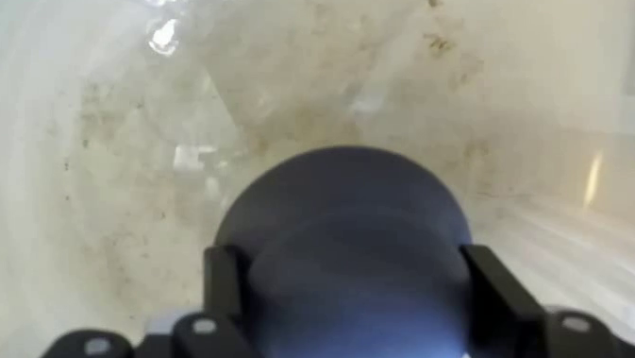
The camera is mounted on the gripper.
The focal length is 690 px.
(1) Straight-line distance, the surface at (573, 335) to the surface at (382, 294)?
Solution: ~4.1 centimeters
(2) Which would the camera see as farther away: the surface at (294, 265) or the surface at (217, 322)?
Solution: the surface at (294, 265)
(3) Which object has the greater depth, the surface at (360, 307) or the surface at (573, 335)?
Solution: the surface at (360, 307)
